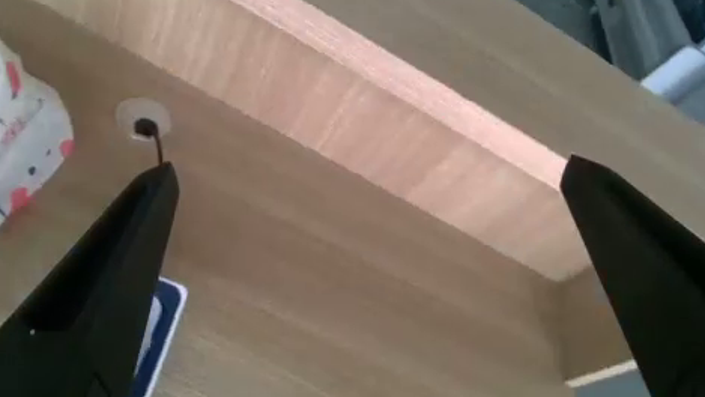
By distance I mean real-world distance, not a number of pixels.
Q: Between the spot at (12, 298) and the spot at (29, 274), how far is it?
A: 2.1 cm
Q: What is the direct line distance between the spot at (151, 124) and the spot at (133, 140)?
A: 2.9 cm
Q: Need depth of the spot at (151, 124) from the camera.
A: 48.3 cm
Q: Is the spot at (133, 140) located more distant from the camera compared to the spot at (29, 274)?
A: Yes
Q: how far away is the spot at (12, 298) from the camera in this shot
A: 36.0 cm
